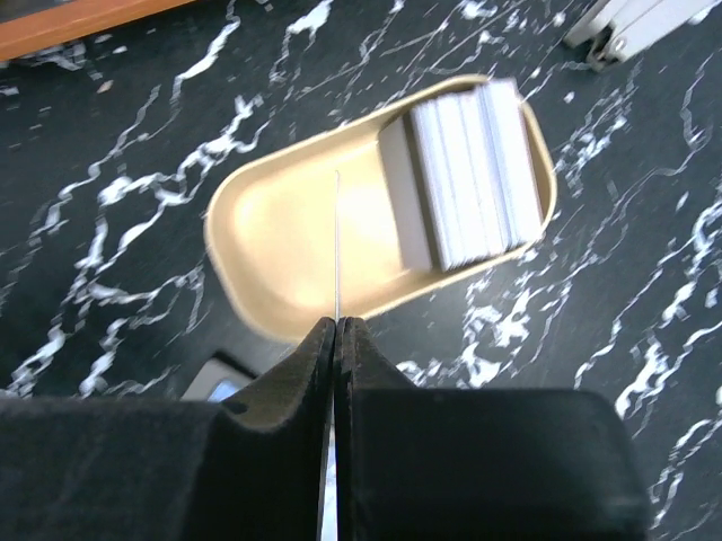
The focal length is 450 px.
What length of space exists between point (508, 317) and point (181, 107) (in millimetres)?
246

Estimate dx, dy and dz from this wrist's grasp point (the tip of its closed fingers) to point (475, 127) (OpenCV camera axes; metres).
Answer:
(0.066, -0.091, 0.075)

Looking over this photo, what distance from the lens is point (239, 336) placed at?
0.286 metres

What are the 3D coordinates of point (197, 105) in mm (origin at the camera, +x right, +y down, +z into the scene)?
(-101, -105, 273)

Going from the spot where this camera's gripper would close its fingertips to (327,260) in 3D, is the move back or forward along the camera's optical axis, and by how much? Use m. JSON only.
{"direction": "forward", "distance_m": 0.130}

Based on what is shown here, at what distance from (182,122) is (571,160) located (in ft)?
0.811

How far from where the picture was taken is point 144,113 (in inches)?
10.71

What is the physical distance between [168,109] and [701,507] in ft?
1.461

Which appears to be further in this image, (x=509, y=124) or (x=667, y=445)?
(x=667, y=445)

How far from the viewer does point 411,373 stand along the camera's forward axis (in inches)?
11.49

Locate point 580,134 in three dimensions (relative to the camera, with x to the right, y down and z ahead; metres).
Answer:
(0.140, -0.090, 0.283)

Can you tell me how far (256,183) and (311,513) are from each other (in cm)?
21.9

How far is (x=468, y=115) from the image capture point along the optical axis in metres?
0.224

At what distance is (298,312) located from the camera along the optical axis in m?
0.278

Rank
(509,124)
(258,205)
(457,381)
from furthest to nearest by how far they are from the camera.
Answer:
1. (457,381)
2. (258,205)
3. (509,124)

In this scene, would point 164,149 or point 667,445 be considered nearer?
point 164,149

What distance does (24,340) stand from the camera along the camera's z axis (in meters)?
0.281

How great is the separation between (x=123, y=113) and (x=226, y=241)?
0.353ft

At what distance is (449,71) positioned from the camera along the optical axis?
0.907 feet

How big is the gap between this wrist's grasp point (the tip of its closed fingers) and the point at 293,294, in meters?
0.136

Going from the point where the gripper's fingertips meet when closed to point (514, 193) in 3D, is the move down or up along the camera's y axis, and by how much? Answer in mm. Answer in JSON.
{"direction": "up", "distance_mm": 59}

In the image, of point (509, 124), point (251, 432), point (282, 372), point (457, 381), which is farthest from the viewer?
point (457, 381)

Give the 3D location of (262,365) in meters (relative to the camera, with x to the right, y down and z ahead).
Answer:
(-0.065, 0.059, 0.288)

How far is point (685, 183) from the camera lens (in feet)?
0.945

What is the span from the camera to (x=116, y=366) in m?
0.285

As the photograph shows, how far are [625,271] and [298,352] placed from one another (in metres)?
0.267

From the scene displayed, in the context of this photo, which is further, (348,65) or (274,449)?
(348,65)
